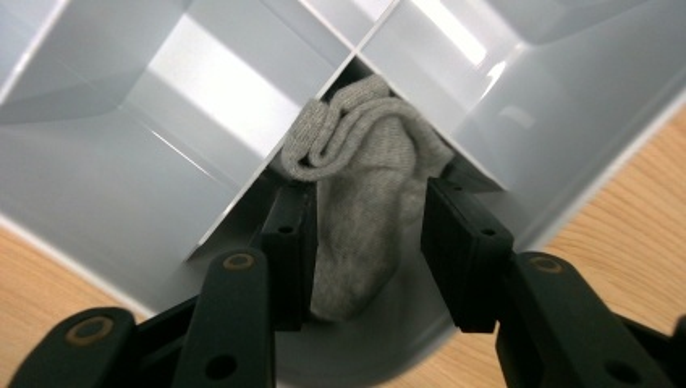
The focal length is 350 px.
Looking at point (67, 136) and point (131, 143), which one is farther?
point (131, 143)

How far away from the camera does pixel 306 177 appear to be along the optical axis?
0.094m

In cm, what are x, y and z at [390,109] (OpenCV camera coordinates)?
(1.2, -2.1, 8.6)

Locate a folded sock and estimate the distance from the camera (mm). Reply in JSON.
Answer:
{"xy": [364, 194], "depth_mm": 91}

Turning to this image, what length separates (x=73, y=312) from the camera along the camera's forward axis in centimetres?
16.5

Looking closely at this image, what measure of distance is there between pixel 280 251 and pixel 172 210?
6.7cm

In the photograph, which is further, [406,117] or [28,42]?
[28,42]

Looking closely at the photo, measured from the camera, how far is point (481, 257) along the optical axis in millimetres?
69

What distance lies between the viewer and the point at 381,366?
94 mm

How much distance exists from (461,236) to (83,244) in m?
0.087

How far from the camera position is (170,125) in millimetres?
146

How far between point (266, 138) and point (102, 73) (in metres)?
0.061

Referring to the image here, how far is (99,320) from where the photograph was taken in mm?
54

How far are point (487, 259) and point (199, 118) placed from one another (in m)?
0.125

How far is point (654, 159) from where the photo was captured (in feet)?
0.539

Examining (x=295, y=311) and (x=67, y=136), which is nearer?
(x=295, y=311)

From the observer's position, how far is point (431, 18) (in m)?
0.142

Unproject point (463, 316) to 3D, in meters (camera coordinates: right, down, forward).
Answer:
(0.025, 0.025, 0.073)
